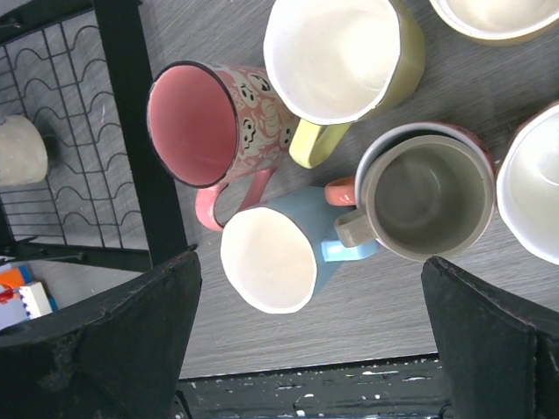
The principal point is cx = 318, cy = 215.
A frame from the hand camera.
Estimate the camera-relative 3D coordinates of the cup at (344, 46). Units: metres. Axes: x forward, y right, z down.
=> [0.267, 0.019, -0.120]
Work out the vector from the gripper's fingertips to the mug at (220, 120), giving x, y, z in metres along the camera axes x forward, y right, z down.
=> [0.144, -0.072, -0.091]
